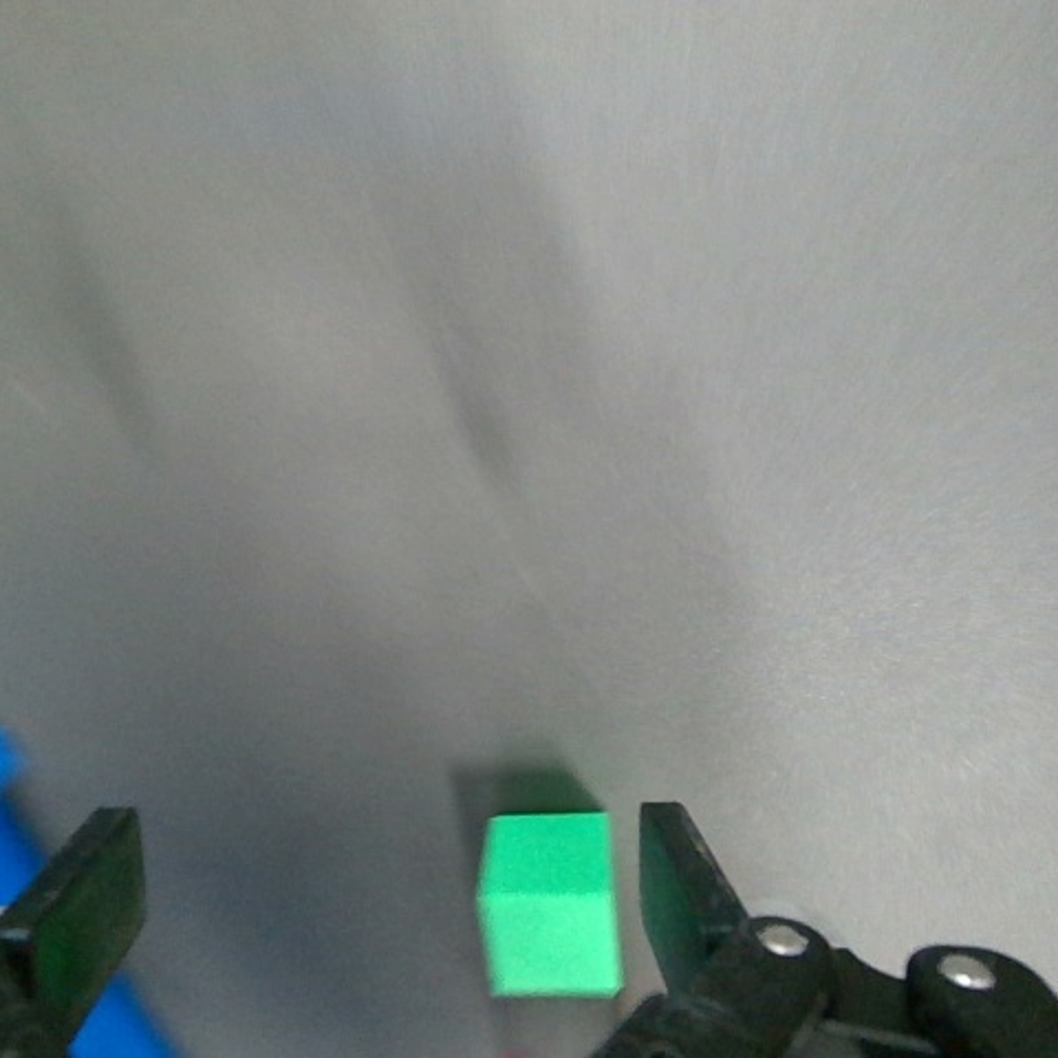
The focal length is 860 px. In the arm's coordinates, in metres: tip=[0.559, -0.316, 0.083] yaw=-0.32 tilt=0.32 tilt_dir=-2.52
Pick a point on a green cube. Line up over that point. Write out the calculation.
Green cube: at (545, 893)
Spot straight below the gripper: (468, 652)
Gap right in the picture ≈ 0.025 m
Gap up in the picture ≈ -0.051 m
Picture right, in the arm's axes = (cos(yaw), sin(yaw)) = (cos(-0.32), sin(-0.32)) = (0.949, -0.315)
Picture up, in the arm's axes = (-sin(yaw), cos(yaw)) = (0.315, 0.949)
Move = gap right * picture right + gap up * picture up = 0.025 * (0.949, -0.315) + (-0.051) * (0.315, 0.949) = (0.008, -0.056) m
Goal = tip + move = (0.559, -0.316) + (0.008, -0.056) = (0.567, -0.372) m
Distance to move = sqrt(0.008^2 + (-0.056)^2) = 0.057 m
Already lined up (within 0.02 m)? 0.057 >= 0.02, so no
